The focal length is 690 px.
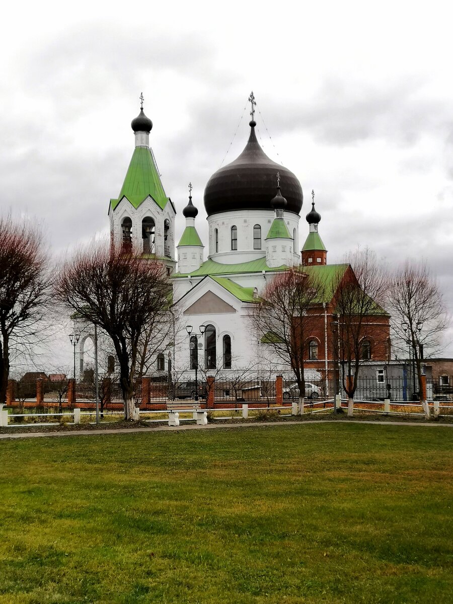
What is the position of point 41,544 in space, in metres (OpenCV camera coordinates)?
(-2.01, 2.64, 7.55)

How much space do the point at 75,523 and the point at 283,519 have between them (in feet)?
8.45

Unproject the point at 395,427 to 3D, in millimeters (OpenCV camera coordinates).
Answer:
(5329, 3947, 21922)

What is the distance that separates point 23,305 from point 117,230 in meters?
22.5

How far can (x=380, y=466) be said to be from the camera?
13.0 meters

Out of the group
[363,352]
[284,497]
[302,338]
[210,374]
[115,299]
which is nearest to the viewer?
[284,497]

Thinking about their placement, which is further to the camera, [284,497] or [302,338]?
[302,338]

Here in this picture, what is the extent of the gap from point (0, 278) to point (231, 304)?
21.5 meters

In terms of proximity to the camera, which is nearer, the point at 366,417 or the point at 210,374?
the point at 366,417

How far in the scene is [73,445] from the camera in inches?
664

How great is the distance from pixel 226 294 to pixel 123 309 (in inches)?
735

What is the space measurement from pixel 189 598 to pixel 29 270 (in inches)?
758

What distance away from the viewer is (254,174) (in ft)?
154

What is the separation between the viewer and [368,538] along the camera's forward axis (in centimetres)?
792

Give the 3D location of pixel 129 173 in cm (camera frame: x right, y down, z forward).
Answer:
(-653, -863, 4681)

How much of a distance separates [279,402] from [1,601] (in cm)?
2685

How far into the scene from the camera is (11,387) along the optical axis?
116 feet

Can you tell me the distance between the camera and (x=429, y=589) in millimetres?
6316

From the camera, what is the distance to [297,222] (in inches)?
1943

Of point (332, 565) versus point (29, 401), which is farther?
point (29, 401)

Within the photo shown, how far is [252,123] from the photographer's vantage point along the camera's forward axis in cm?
4962

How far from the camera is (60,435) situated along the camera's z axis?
1983 centimetres

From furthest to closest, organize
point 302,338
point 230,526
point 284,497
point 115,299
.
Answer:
1. point 302,338
2. point 115,299
3. point 284,497
4. point 230,526
